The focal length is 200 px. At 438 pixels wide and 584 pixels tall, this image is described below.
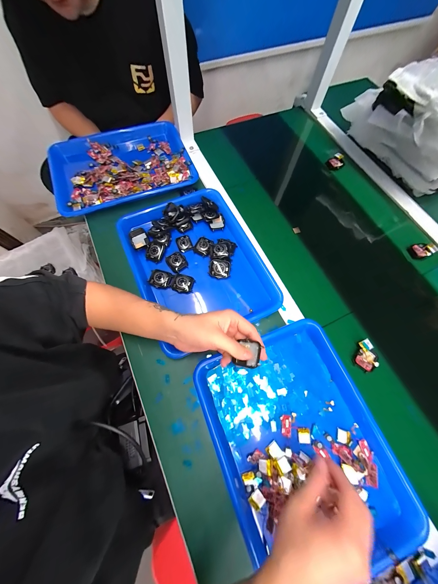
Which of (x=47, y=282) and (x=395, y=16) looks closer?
(x=47, y=282)

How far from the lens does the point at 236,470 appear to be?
31.5cm

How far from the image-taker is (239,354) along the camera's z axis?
27.6 cm

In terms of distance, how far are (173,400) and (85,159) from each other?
65.1 centimetres

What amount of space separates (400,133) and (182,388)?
73.5 centimetres

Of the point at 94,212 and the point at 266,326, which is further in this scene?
the point at 94,212

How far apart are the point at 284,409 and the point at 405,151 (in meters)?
0.65

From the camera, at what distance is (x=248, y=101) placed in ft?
4.27

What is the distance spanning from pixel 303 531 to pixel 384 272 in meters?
0.94

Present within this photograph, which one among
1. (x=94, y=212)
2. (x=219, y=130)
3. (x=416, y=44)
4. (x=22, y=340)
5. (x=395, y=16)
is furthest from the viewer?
(x=416, y=44)

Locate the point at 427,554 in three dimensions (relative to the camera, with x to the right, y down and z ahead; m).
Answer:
(0.298, 0.375, 0.287)

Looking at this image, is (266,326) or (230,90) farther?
(230,90)

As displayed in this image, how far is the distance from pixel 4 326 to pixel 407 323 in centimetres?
114.9

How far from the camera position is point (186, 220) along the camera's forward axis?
0.46 m

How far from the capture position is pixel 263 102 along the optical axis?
133.2 centimetres

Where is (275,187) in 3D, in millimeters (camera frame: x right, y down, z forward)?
(257, -477, 915)

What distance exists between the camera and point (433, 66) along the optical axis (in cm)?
43.4

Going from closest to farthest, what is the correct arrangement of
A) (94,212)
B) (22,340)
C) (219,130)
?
(22,340) < (94,212) < (219,130)

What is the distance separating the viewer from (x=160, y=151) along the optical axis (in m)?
0.54

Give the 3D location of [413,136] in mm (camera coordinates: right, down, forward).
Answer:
(429, -344, 443)

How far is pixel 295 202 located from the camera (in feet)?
3.05

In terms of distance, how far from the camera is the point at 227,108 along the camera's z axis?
1.33 meters

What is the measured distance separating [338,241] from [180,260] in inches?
31.46
